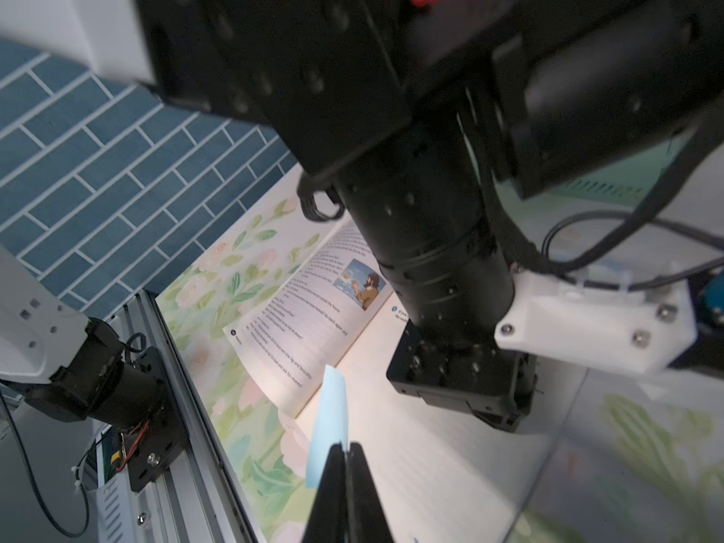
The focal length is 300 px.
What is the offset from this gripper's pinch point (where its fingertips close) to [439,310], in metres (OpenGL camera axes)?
(0.044, 0.035, -0.053)

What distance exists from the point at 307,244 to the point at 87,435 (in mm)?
386

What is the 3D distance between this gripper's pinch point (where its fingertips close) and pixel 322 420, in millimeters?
14

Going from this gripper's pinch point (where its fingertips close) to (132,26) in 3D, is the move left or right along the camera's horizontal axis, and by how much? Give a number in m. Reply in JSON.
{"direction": "left", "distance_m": 0.050}

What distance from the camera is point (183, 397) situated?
0.36 metres

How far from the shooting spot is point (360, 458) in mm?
84

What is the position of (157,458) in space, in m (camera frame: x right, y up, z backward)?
(-0.218, -0.185, -0.301)

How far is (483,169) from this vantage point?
117 mm

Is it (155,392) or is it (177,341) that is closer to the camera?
(155,392)

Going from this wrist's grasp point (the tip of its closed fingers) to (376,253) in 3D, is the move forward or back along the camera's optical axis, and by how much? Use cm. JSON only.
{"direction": "forward", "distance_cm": 4.6}

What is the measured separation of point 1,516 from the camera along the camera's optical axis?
34.2 centimetres

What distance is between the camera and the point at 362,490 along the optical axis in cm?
7.2

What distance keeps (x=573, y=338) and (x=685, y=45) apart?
0.313 ft

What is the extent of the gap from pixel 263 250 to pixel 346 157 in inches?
16.50

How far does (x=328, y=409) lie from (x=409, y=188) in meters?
0.08

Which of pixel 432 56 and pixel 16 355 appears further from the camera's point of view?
pixel 16 355

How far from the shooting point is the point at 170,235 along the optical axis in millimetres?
574

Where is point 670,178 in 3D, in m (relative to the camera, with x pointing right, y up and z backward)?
(0.093, 0.027, -0.102)

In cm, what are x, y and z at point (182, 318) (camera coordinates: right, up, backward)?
(-28.6, -7.0, -45.8)

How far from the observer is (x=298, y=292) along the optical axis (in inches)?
13.18

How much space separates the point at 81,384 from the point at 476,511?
1.163 feet

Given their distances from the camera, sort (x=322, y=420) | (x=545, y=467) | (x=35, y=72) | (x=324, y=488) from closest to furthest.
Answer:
1. (x=324, y=488)
2. (x=322, y=420)
3. (x=545, y=467)
4. (x=35, y=72)

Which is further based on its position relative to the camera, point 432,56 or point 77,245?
point 77,245

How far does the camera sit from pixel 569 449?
209 mm

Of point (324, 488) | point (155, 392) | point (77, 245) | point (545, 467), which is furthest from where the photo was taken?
point (77, 245)

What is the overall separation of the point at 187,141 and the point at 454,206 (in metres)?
0.59

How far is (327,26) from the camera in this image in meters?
0.08
